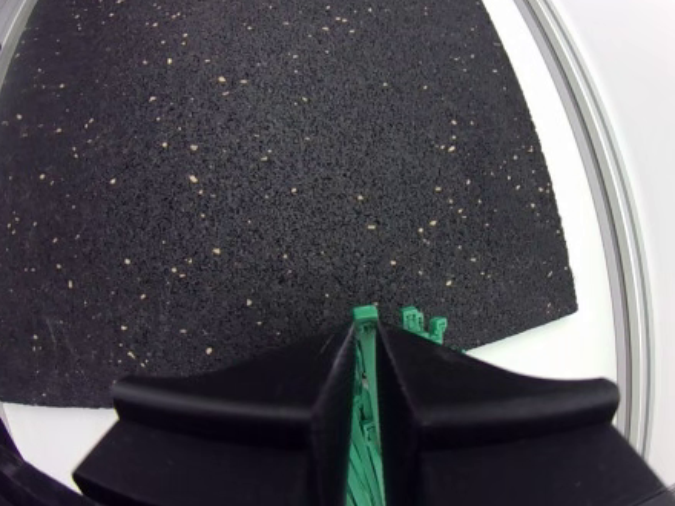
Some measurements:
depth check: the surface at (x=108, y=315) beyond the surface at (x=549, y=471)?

Yes.

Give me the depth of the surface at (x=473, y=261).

0.273 m.

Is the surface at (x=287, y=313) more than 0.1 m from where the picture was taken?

Yes.

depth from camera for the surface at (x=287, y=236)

0.252 m.

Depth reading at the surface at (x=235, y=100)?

0.258 m.

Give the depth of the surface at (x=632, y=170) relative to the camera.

0.293 m.

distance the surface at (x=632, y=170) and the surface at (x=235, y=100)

0.434 m.

